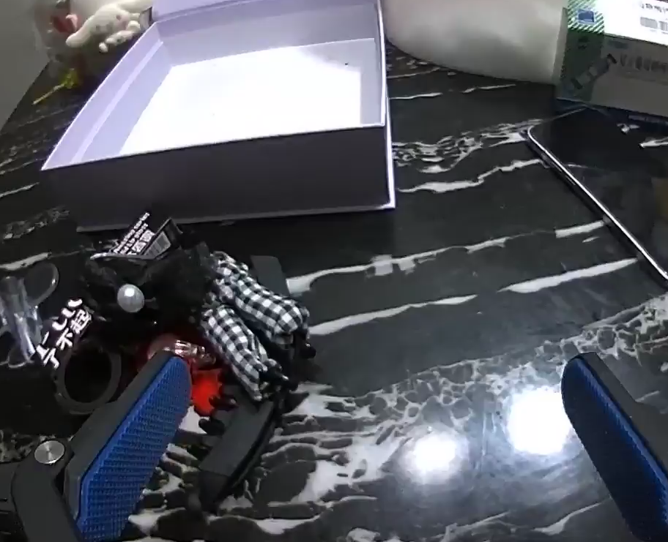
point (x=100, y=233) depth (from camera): 28.4 cm
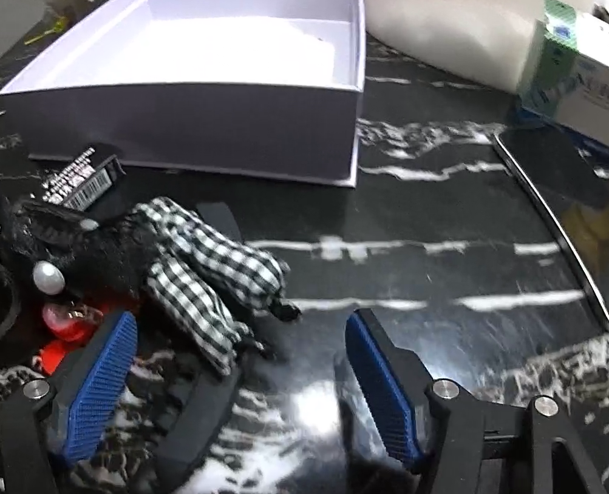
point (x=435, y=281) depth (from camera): 16.3 cm
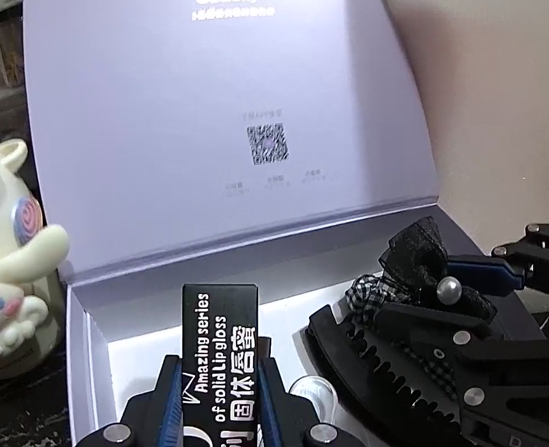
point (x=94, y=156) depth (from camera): 14.4 cm
